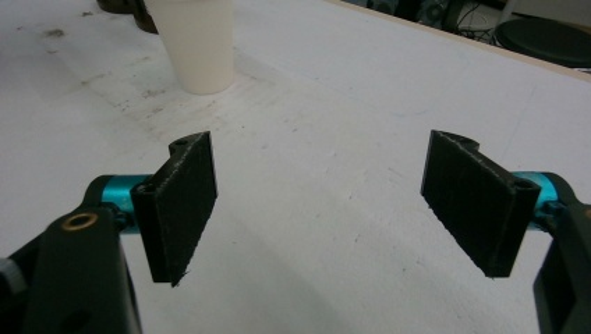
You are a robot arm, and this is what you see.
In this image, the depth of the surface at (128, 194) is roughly 8.1 cm.
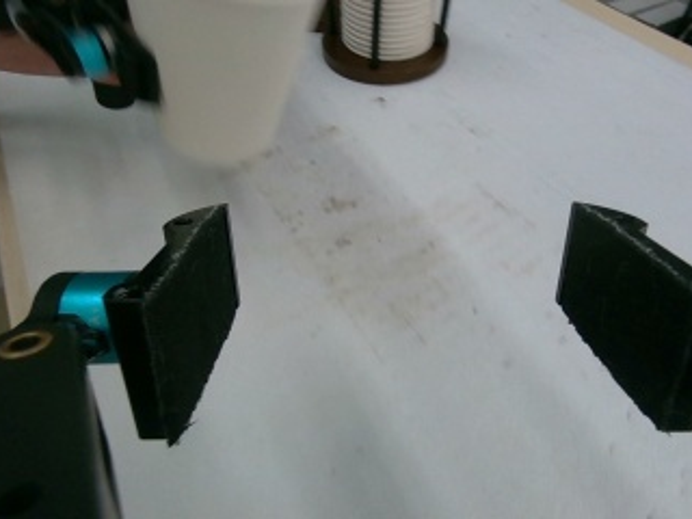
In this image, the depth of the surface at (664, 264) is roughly 7.9 cm.
